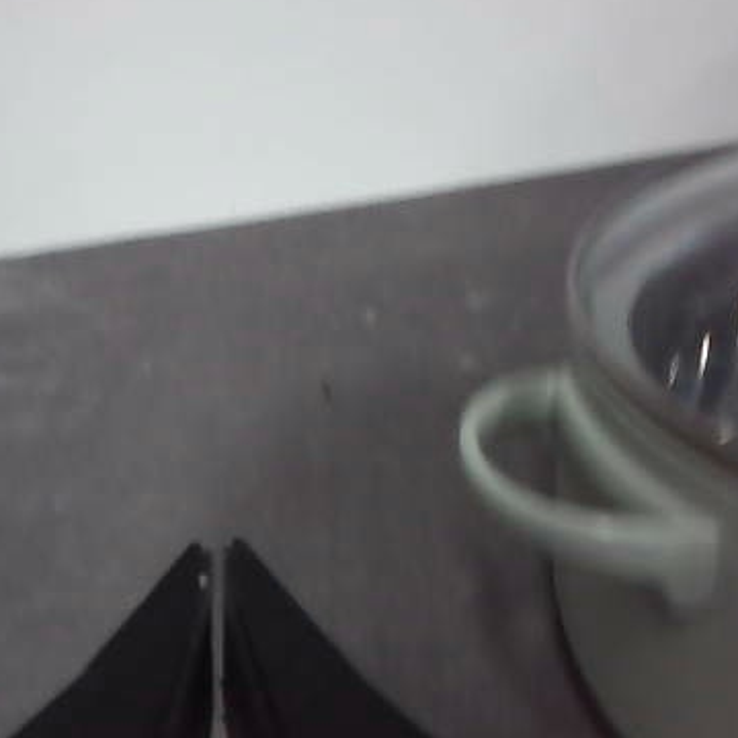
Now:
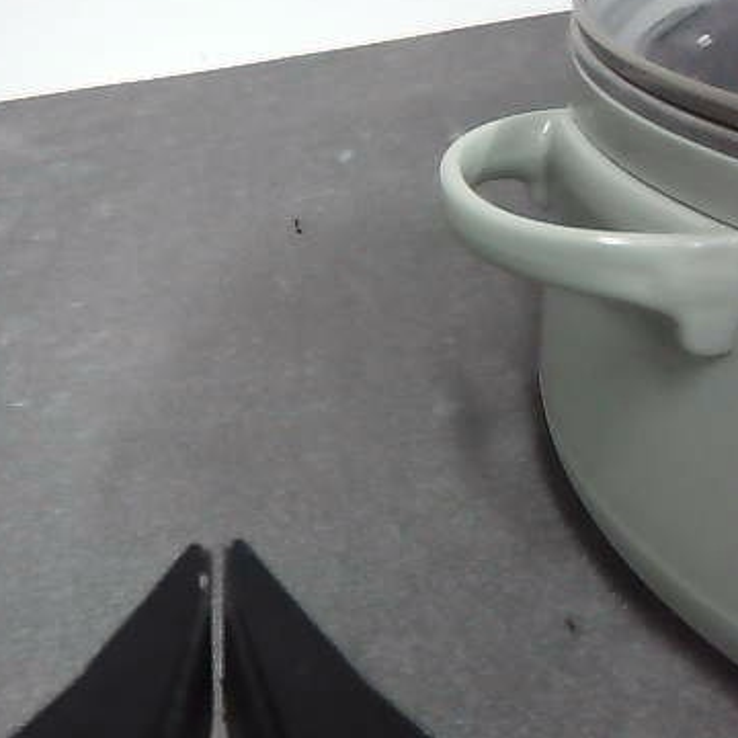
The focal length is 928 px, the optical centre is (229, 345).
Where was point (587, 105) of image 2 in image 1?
[581, 377]
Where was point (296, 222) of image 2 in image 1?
[325, 385]
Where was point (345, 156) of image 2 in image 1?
[369, 318]
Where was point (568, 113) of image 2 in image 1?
[568, 378]
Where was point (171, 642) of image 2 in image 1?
on the gripper
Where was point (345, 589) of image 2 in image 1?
out of view
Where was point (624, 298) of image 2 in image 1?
[616, 567]
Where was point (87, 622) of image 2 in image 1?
out of view
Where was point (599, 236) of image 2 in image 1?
[592, 523]
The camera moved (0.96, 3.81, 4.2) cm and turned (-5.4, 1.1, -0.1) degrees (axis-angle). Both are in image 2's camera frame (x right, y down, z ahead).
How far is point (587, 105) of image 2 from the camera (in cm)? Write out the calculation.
In image 1: (581, 377)
Lens distortion: small
Without the rotation = (581, 377) rotated by (5.4, -1.1, 0.1) degrees = (561, 290)
Parallax in y = 290 - 105 = 185 px
Pixels from centre = 290 - 345 = -55 px
Depth = (focal length * move down - pixels from centre * move ahead) / parallax = (928 * 3.81 - (-55) * 4.2) / 185 = (3535.68 - (-231)) / 185 = 3766.68 / 185 = 20.4 cm
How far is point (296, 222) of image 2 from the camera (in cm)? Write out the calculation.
In image 1: (325, 385)
Lens distortion: small
Without the rotation = (325, 385) rotated by (5.4, -1.1, 0.1) degrees = (307, 298)
Parallax in y = 298 - 222 = 76 px
Pixels from centre = 298 - 345 = -47 px
Depth = (focal length * move down - pixels from centre * move ahead) / parallax = (928 * 3.81 - (-47) * 4.2) / 76 = (3535.68 - (-197.4)) / 76 = 3733.08 / 76 = 49.1 cm
